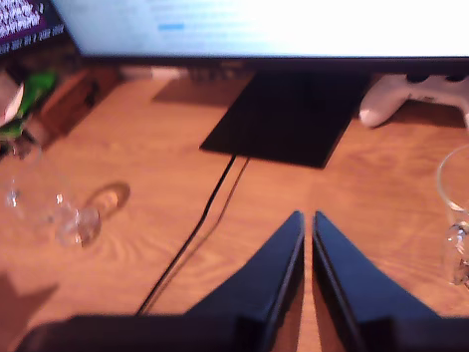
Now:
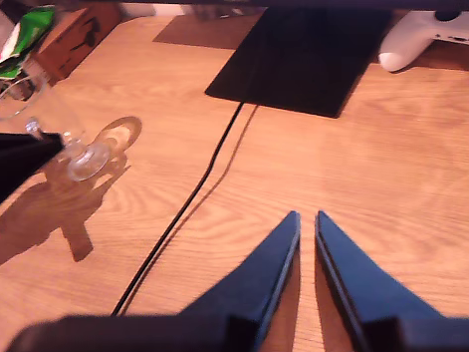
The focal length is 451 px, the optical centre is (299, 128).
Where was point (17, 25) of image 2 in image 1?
[21, 87]
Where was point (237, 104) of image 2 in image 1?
[229, 158]
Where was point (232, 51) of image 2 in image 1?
[225, 110]
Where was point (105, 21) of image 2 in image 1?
[104, 84]
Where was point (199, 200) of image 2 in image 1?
[194, 248]
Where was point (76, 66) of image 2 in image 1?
[76, 125]
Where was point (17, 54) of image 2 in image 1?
[21, 114]
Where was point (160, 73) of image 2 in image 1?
[157, 130]
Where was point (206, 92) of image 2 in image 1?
[201, 147]
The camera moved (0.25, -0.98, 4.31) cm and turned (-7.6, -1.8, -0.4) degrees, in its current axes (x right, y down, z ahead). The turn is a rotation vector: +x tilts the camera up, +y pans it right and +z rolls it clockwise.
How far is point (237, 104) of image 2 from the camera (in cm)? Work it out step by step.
Match in image 1: (229, 158)
Lens distortion: small
With the camera's turn undone = (229, 158) rotated by (7.6, 1.8, 0.4) degrees = (243, 98)
Shift in x = 243 - 237 = 6 px, too small to triangulate
Estimated depth ≈ 52.2 cm
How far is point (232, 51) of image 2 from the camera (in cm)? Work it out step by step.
Match in image 1: (225, 110)
Lens distortion: small
With the camera's turn undone = (225, 110) rotated by (7.6, 1.8, 0.4) degrees = (239, 49)
Shift in x = 239 - 232 = 7 px, too small to triangulate
Estimated depth ≈ 60.0 cm
